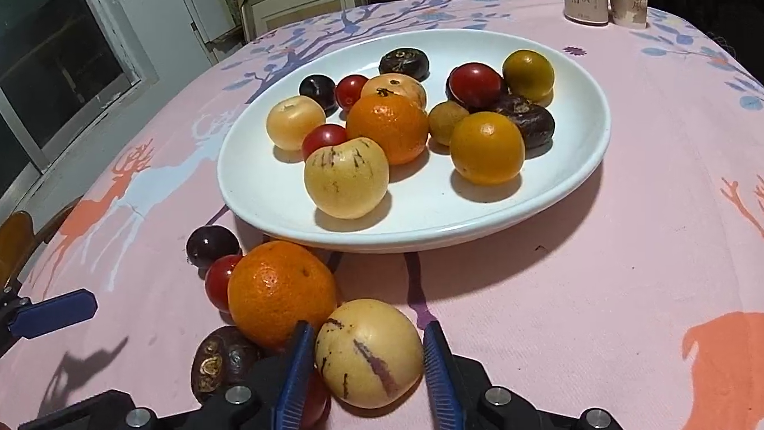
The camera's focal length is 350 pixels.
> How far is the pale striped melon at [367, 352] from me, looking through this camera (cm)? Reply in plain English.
From the lens, the pale striped melon at [367, 352] is about 10.9 centimeters away.
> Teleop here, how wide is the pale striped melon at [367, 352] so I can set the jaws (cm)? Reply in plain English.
The true width of the pale striped melon at [367, 352] is 3.7 centimeters.
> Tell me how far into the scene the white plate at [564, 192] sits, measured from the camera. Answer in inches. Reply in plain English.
From where the picture was taken, the white plate at [564, 192] is about 4.8 inches away.
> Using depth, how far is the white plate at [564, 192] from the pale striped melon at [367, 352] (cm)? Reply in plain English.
Going straight from the white plate at [564, 192] to the pale striped melon at [367, 352] covers 9.7 centimeters.
